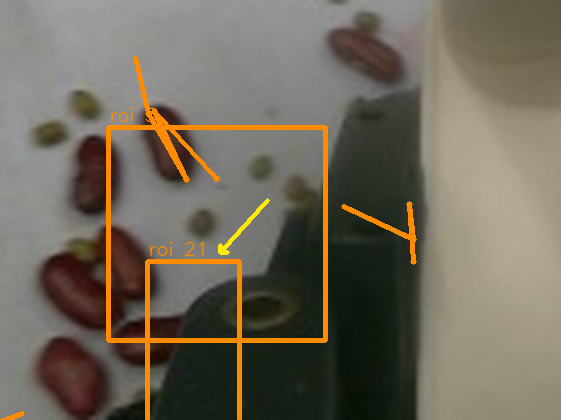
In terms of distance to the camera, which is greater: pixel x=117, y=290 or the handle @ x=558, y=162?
Pixel x=117, y=290 is farther.
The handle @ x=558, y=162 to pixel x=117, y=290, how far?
Around 92 mm, point to point.
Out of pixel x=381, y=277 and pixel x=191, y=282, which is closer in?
It's pixel x=381, y=277.
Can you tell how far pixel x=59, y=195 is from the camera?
171 mm, roughly.
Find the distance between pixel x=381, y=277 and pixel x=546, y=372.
Looks like 18 mm.
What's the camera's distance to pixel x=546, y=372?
Its depth is about 82 mm.
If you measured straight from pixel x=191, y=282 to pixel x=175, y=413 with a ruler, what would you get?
Around 99 mm.
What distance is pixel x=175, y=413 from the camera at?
Maybe 66 mm.
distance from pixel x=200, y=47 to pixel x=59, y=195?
Approximately 42 mm.
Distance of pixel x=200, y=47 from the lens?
About 190 mm from the camera.
